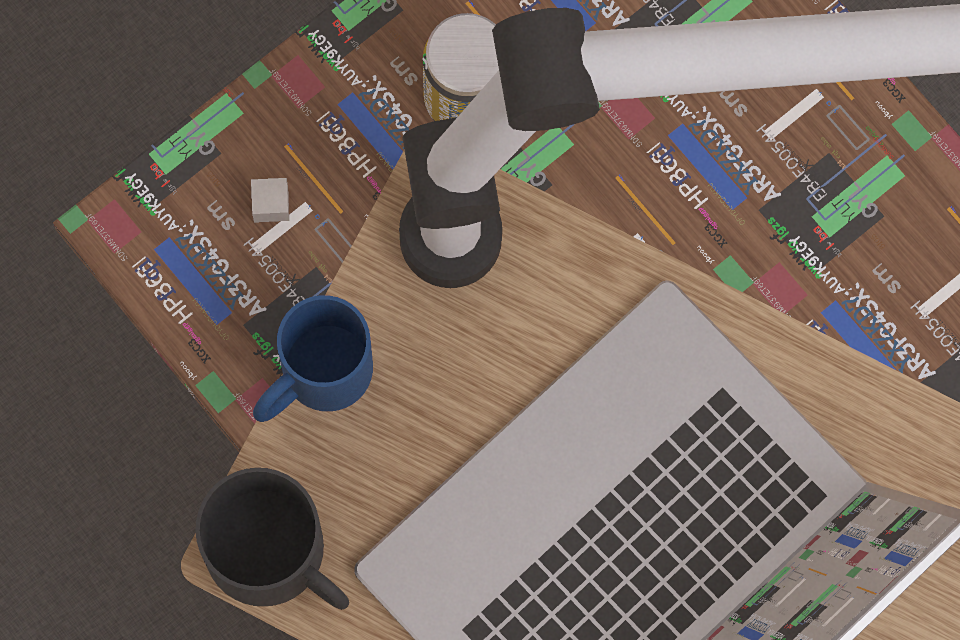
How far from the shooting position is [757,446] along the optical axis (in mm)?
2653

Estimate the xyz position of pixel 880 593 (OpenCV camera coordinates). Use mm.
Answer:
(272, 186, 2454)

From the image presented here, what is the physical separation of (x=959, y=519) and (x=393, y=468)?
0.438m

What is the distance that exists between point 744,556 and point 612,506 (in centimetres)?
10.3

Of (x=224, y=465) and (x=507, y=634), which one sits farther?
(x=224, y=465)

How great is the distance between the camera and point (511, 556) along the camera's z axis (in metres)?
2.635

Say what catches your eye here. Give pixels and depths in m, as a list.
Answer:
- laptop [656,509]: 2.642 m

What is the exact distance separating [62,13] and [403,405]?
1.006 meters

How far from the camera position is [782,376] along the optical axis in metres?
2.677

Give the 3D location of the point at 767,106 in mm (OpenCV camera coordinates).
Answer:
(217, -161, 2721)

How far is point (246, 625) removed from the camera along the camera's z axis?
3415 millimetres

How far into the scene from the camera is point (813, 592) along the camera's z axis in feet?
8.340

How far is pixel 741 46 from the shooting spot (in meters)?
2.295

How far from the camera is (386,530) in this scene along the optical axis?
2.650 meters

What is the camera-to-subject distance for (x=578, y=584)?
2.630 metres

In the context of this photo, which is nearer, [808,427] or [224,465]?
[808,427]

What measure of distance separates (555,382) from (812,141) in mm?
270
